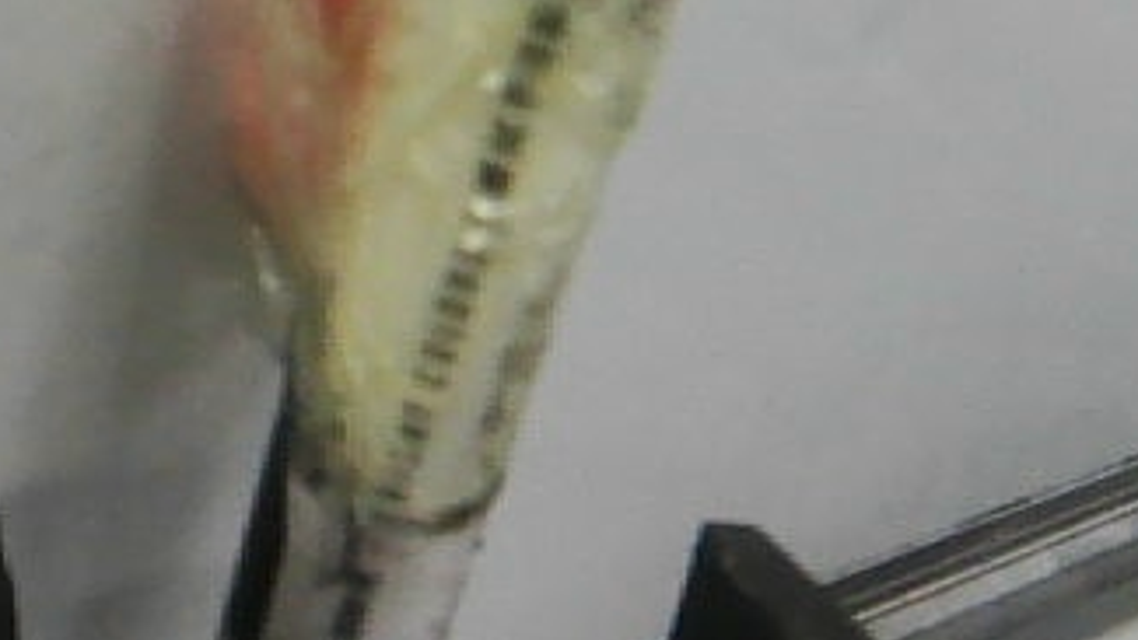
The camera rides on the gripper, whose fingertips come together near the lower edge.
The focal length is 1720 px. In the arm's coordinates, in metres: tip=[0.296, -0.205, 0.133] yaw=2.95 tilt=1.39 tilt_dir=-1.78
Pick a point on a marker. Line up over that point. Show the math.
Marker: at (453, 253)
Going straight down, the gripper lands at: (343, 637)
Offset right in the image ~ 0.001 m
Offset up in the image ~ -0.002 m
Image right, in the arm's axes = (cos(yaw), sin(yaw)) = (cos(2.95), sin(2.95)) = (-0.982, 0.190)
Image up, in the arm's axes = (-sin(yaw), cos(yaw)) = (-0.190, -0.982)
Move = offset right * image right + offset up * image up = 0.001 * (-0.982, 0.190) + (-0.002) * (-0.190, -0.982) = (-0.001, 0.002) m
Target = tip + move = (0.296, -0.205) + (-0.001, 0.002) = (0.295, -0.203) m
Length of the move = sqrt((-0.001)**2 + 0.002**2) = 0.002 m
Lined up before the move (within 0.02 m)? 0.002 < 0.02, so yes
